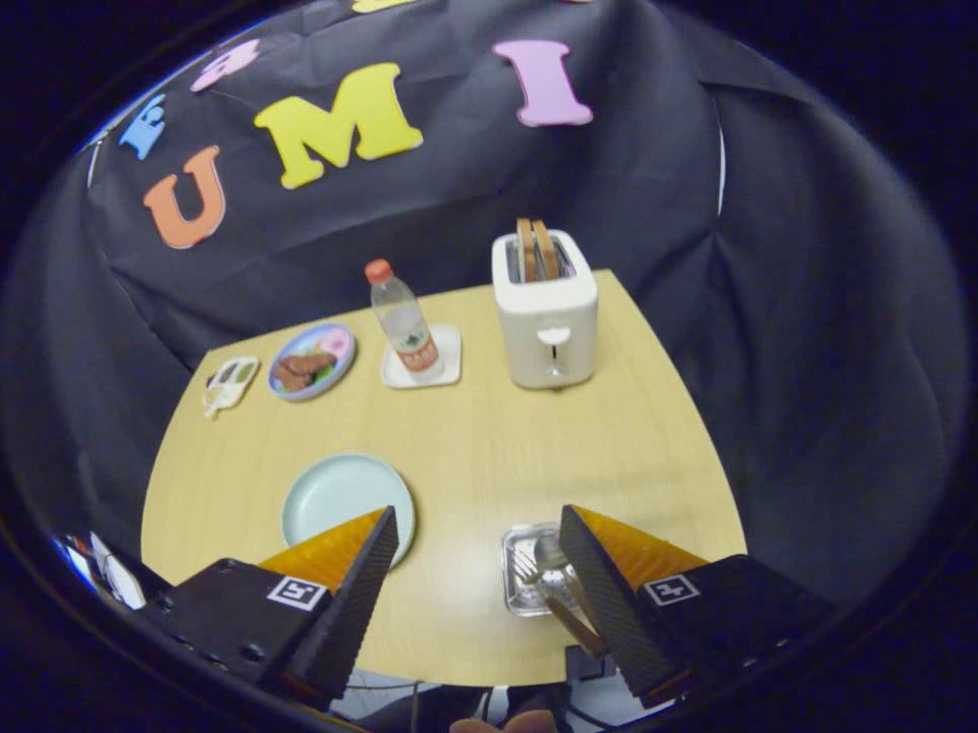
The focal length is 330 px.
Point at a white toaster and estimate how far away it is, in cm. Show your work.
Pixel: (544, 311)
Edges: (498, 312), (599, 293)
Size in pixels = sqrt((599 - 498)^2 + (312 - 293)^2) = 103 px
Actual size: about 11.7 cm
Depth = focal length * actual size / size in pixels = 330 * 11.7 / 103 = 37.5 cm
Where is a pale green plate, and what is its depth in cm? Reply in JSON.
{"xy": [334, 491], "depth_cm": 40.4}
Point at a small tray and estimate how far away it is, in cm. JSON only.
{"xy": [229, 385], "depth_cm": 59.1}
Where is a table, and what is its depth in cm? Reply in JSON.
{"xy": [472, 438], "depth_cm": 43.8}
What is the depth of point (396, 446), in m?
0.450
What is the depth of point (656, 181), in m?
0.544
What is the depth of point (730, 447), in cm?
68.6
